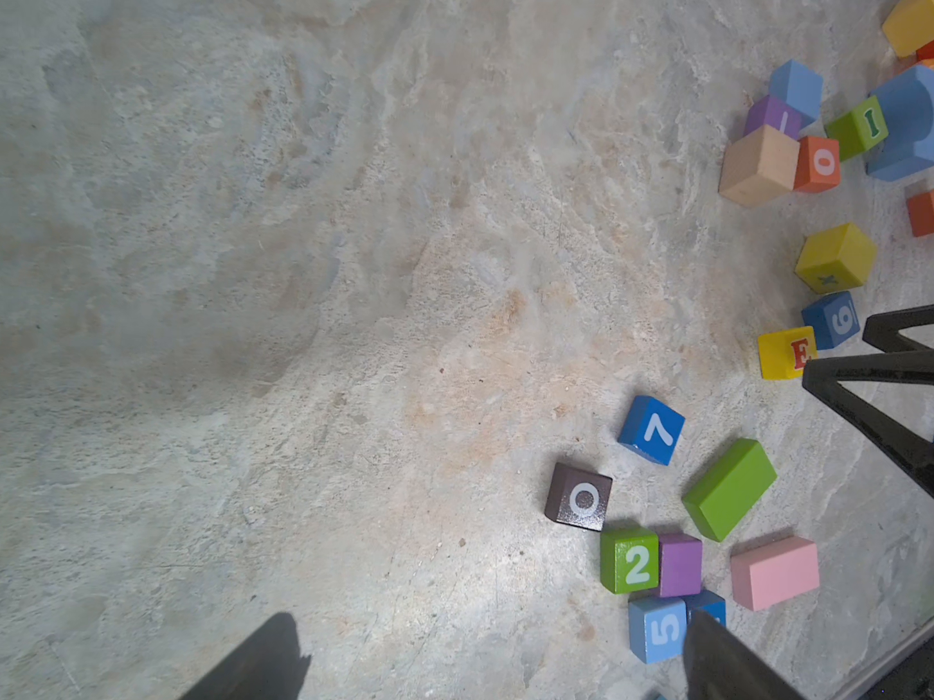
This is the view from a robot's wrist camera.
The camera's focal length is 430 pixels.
Operator: Using the usual image convention with the origin at the top-left corner, which has a greater row index: the pink block at 776,571 or the plain yellow cube at 840,253?
Robot: the pink block
Operator: In standard image coordinates, where y grows downward, which of the pink block at 776,571 or the plain yellow cube at 840,253 has the smaller y value?
Robot: the plain yellow cube
Operator: If the photo were rotated 360 degrees, which side would the plain yellow cube at 840,253 end up on, right or left?
Robot: right
Operator: If you read the photo like a line of Hebrew text, does the plain yellow cube at 840,253 come after or before the middle?
Robot: before
